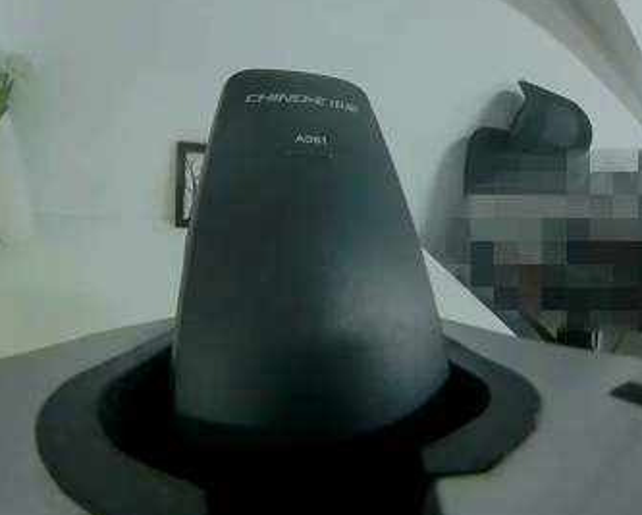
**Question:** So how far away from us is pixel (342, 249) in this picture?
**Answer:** Around 8.0 cm.

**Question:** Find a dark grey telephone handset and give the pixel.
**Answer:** (307, 259)

